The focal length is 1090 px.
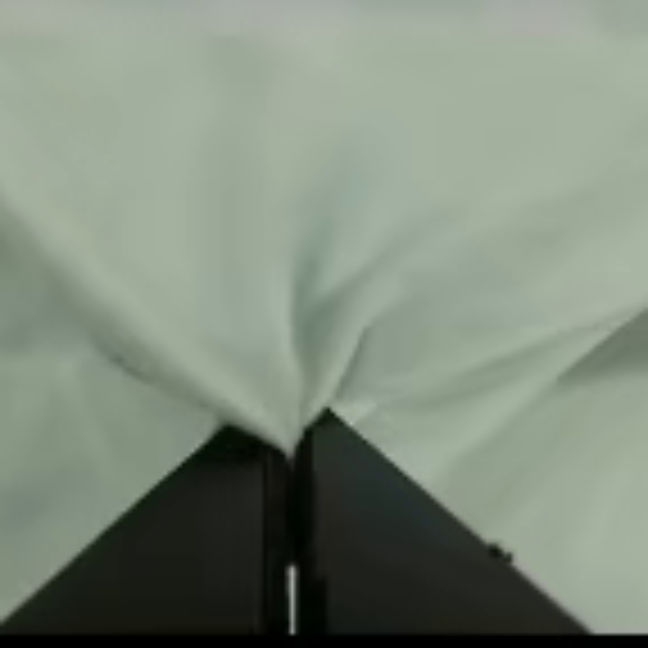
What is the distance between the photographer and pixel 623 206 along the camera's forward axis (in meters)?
0.333

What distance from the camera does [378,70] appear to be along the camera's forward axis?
29.2 cm

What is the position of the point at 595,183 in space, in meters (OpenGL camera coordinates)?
(0.082, 0.042, -0.327)

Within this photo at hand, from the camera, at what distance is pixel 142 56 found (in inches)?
10.47

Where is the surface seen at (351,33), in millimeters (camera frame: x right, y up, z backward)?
(7, 77, -287)

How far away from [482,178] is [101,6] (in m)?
0.117

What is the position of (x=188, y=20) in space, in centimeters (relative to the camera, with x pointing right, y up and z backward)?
(-3.4, 7.6, -26.9)

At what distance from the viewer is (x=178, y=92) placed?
272 mm

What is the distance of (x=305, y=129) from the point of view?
28.7 centimetres

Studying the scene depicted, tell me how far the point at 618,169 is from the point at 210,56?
0.435ft

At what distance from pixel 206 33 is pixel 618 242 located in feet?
0.473

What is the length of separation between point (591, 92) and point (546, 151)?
0.074ft

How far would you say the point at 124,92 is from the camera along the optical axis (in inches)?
10.51

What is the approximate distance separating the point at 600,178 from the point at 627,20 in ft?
0.155

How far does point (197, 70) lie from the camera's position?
27.2 centimetres

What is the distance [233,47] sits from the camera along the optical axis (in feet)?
0.899

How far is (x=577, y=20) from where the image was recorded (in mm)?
312

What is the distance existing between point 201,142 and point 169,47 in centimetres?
2.5
